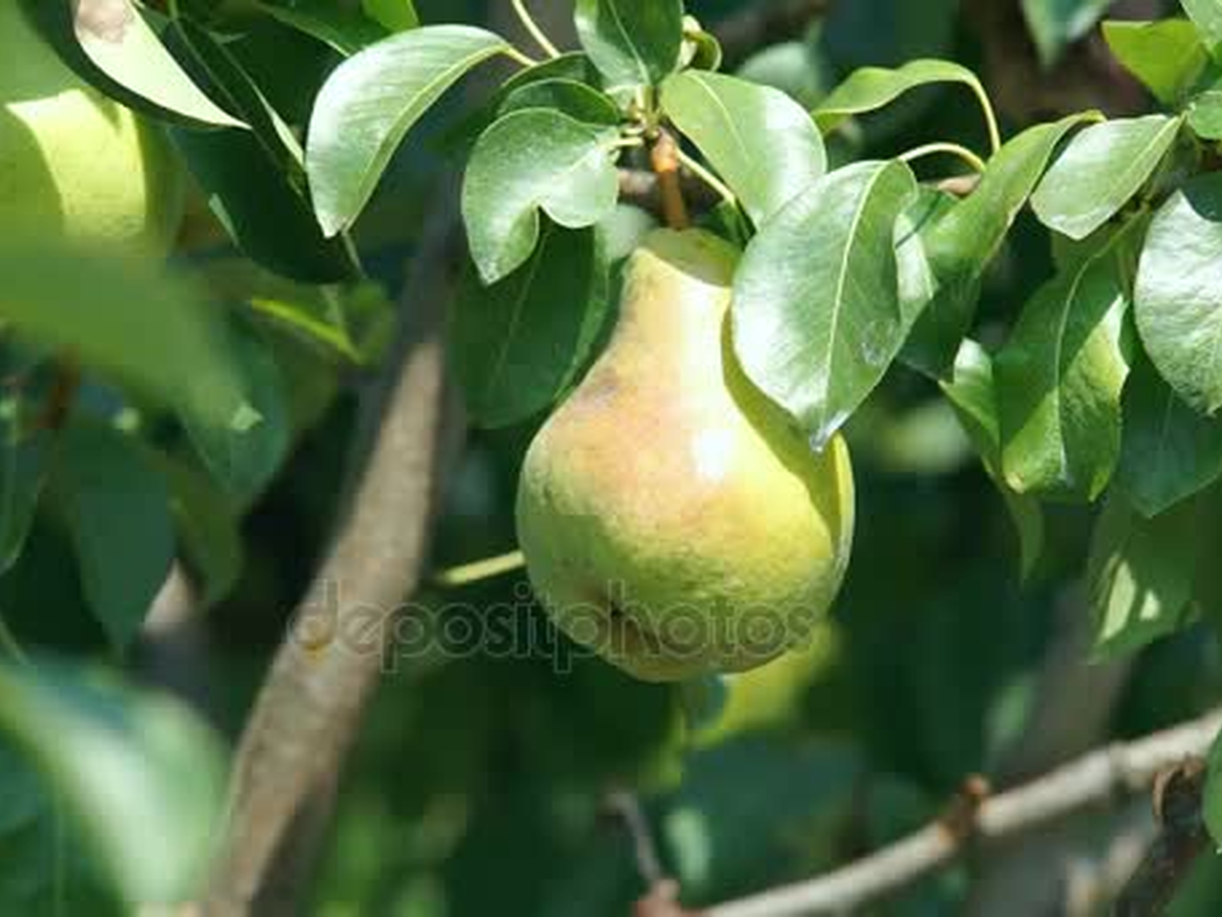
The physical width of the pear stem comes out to 0.005m.
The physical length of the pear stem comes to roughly 0.022m.
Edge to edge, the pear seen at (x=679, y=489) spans 0.069m.
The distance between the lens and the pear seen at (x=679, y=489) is 0.860m.
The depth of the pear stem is 0.918m.
